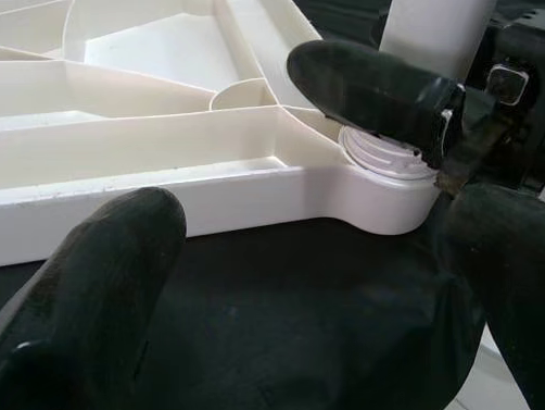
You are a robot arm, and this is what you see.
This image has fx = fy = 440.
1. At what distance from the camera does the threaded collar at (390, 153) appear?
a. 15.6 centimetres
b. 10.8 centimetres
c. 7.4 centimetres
a
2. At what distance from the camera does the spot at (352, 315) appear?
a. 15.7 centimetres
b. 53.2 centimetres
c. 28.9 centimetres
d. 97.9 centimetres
a
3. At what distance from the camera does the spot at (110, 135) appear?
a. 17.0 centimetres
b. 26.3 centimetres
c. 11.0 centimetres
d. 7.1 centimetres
a
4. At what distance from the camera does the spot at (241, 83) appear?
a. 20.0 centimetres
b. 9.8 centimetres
a
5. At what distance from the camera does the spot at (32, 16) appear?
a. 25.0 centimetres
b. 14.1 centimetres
a
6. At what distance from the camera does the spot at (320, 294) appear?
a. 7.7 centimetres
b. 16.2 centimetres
b
